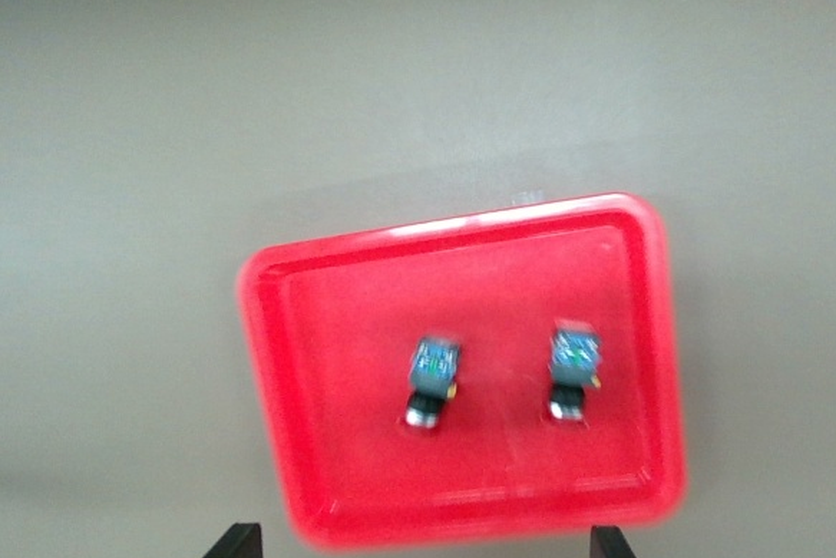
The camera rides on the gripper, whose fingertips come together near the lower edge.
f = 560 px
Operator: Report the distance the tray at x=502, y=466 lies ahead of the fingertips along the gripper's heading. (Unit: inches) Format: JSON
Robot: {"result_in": 12.0}
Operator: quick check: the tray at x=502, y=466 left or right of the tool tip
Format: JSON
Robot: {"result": "right"}
